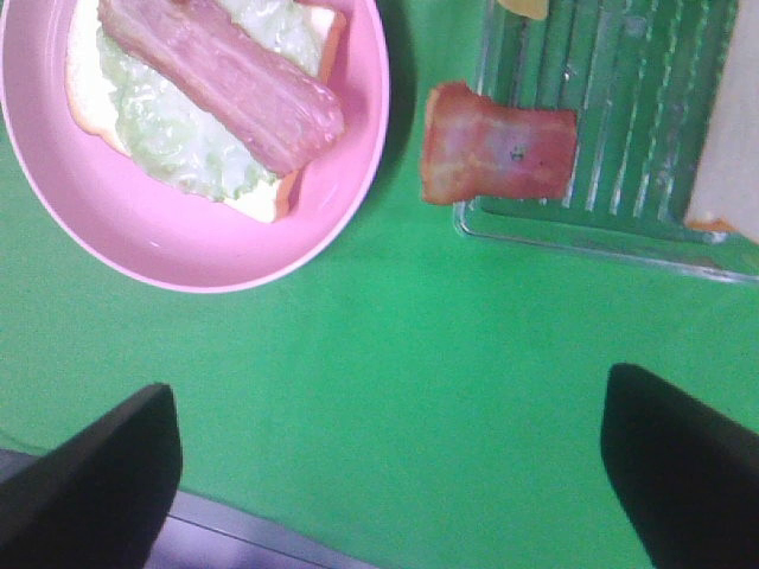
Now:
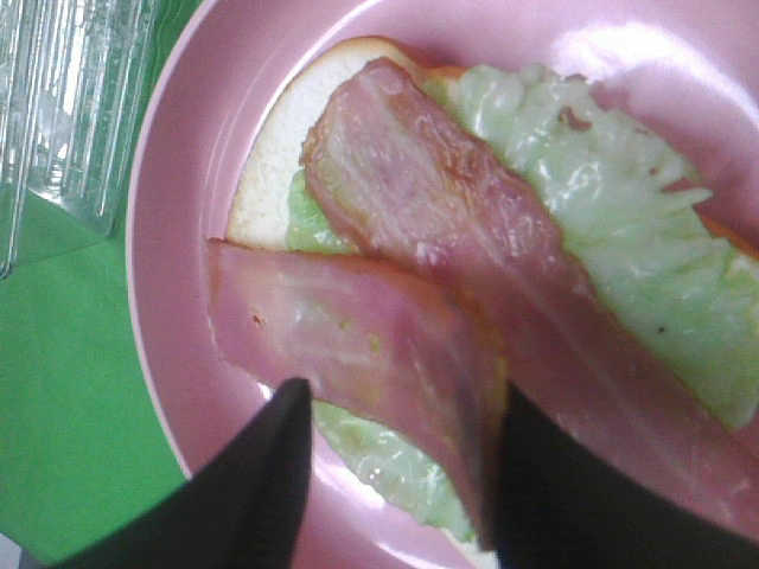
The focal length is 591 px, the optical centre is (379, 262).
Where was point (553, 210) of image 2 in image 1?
[224, 6]
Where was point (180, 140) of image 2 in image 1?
[24, 37]
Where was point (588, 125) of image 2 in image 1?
out of view
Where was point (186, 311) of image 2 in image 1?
[50, 146]
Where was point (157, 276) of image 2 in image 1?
[26, 125]
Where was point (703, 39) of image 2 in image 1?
out of view
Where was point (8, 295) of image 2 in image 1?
out of view
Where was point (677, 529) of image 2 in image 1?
on the gripper
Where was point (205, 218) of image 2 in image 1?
[49, 88]
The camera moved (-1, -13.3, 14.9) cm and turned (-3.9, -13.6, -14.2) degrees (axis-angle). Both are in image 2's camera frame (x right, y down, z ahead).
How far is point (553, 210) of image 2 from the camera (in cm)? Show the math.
Match in image 1: (224, 6)
Lens distortion: small
Without the rotation = (224, 6) rotated by (3.9, 13.6, 14.2) degrees = (436, -51)
Shift in y = -51 - 210 = -261 px
Pixels from centre = -51 - 262 = -313 px
Depth = (focal length · move down - pixels from centre · move ahead) / shift = (591 · (-13.3) - (-313) · 14.9) / (-261) = (-7860.3 - (-4663.7)) / (-261) = -3196.6 / (-261) = 12.2 cm
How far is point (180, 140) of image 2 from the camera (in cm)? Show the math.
Match in image 1: (24, 37)
Lens distortion: small
Without the rotation = (24, 37) rotated by (3.9, 13.6, 14.2) degrees = (249, -46)
Shift in y = -46 - 140 = -186 px
Pixels from centre = -46 - 262 = -308 px
Depth = (focal length · move down - pixels from centre · move ahead) / shift = (591 · (-13.3) - (-308) · 14.9) / (-186) = (-7860.3 - (-4589.2)) / (-186) = -3271.1 / (-186) = 17.6 cm
